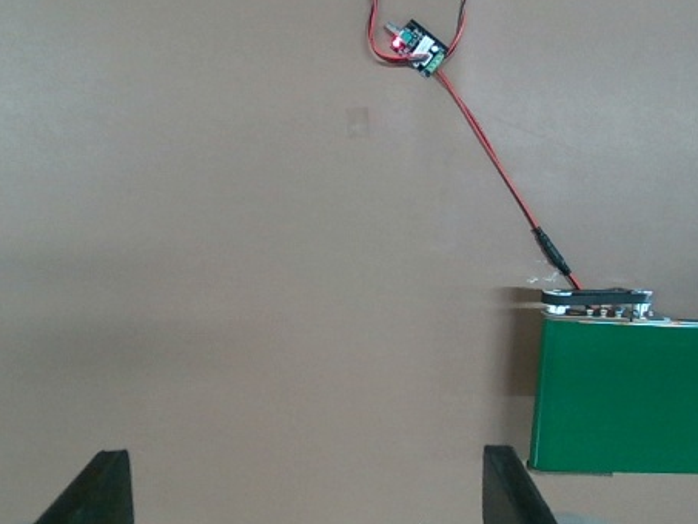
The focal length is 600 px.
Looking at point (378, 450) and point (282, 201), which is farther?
point (378, 450)

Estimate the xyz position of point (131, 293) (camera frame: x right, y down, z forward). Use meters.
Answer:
(-0.219, 0.031, 0.602)

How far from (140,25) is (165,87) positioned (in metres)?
0.06

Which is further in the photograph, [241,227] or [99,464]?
[241,227]

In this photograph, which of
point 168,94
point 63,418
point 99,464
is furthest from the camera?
point 63,418

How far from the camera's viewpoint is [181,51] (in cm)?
57.1

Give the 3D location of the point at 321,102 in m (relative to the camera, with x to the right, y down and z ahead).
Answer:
(-0.028, -0.159, 0.586)

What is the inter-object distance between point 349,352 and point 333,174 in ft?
0.60

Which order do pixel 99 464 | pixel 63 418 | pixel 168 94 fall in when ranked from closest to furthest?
pixel 99 464
pixel 168 94
pixel 63 418

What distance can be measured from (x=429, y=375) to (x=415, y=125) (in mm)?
260

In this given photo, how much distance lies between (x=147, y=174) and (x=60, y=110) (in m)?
0.10

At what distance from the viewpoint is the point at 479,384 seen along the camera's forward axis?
640 mm

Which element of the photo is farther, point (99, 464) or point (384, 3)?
point (384, 3)

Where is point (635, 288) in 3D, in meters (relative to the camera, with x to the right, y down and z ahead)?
(0.305, 0.028, 0.635)

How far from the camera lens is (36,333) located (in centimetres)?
60.2

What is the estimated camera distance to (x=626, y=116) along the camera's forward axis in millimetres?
607

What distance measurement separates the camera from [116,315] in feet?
1.98

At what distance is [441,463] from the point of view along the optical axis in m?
0.65

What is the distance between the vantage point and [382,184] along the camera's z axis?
23.71 inches

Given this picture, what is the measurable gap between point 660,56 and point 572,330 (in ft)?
0.98

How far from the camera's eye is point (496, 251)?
0.62m

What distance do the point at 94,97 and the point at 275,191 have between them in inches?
7.75

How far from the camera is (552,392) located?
1.886ft
